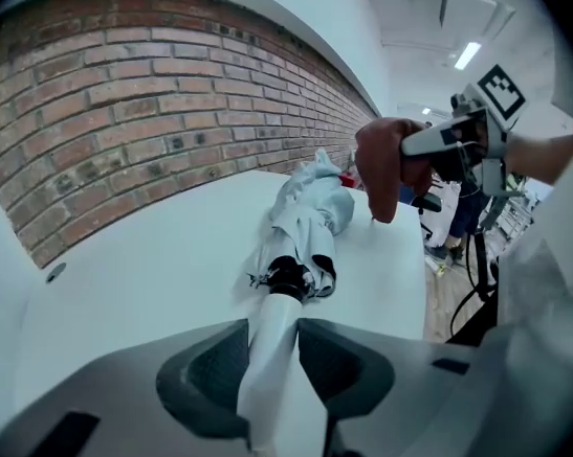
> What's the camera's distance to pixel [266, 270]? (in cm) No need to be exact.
13
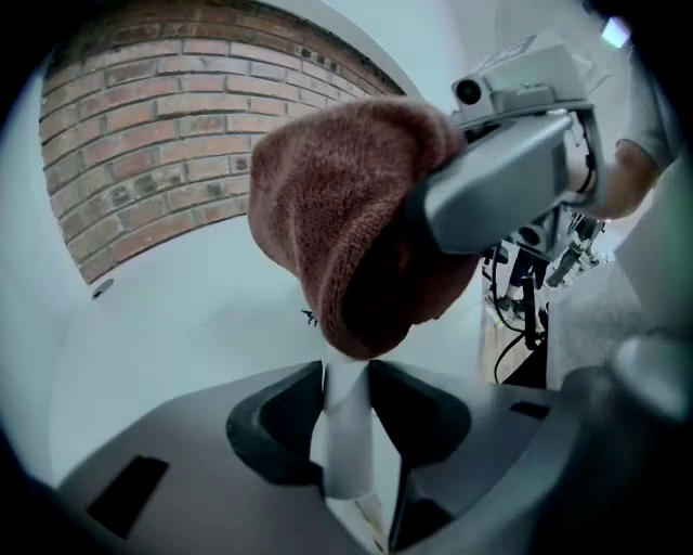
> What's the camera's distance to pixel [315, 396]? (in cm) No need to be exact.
7
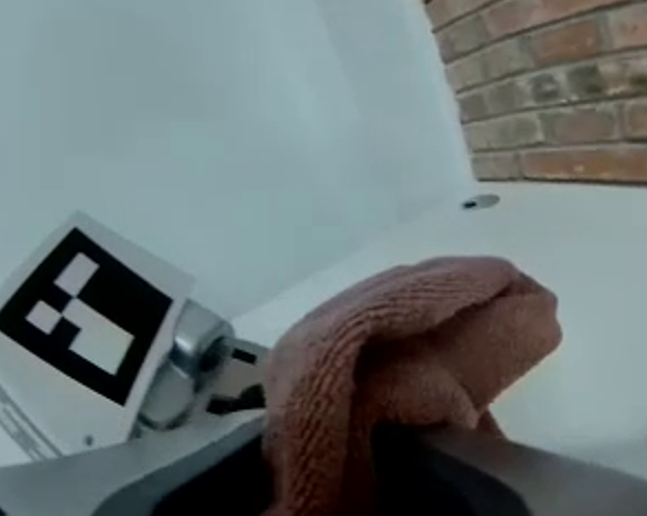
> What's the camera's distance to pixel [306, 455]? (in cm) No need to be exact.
7
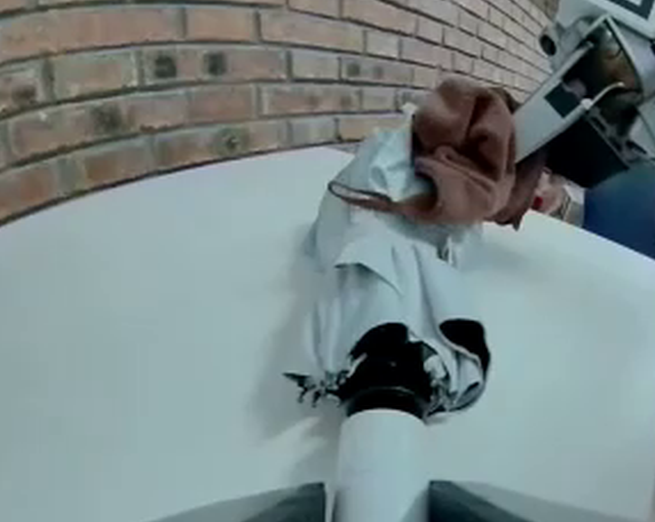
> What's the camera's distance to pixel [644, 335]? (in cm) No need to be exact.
20
